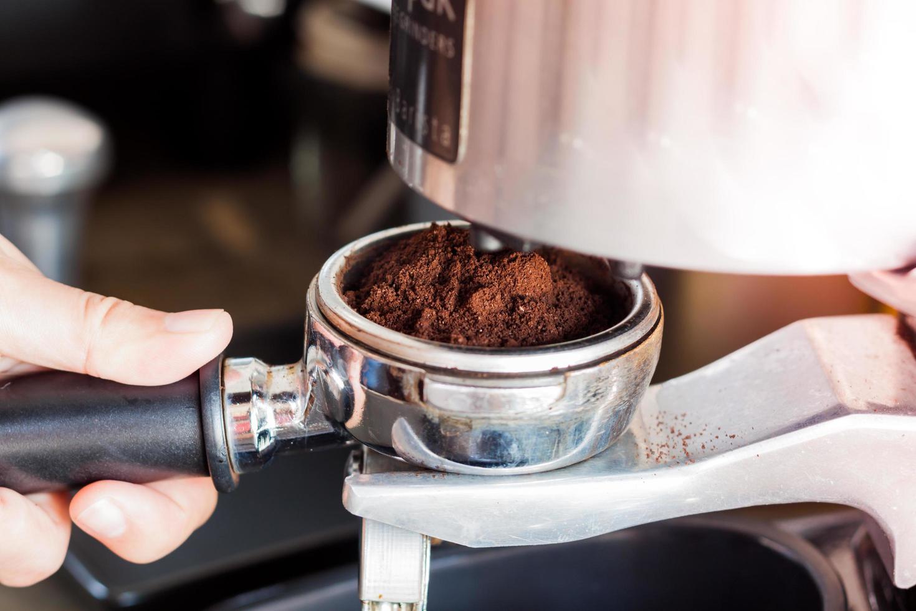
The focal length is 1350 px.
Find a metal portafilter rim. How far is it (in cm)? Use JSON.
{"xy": [478, 355], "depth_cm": 27.8}
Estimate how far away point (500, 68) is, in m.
0.256
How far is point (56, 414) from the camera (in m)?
0.318
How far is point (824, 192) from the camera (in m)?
0.257
